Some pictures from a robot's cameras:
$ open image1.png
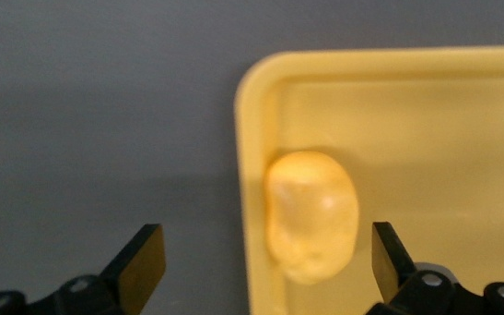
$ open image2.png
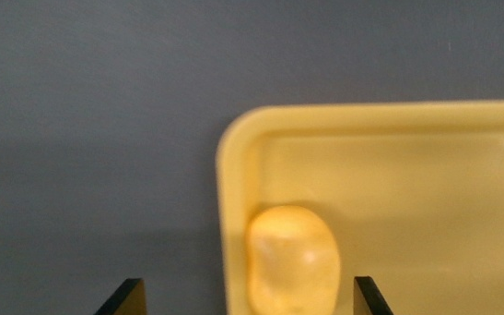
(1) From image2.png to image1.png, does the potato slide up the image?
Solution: Yes
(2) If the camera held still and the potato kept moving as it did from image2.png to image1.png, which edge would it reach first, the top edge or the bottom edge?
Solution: The top edge
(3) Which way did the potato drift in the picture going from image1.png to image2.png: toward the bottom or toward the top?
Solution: Toward the bottom
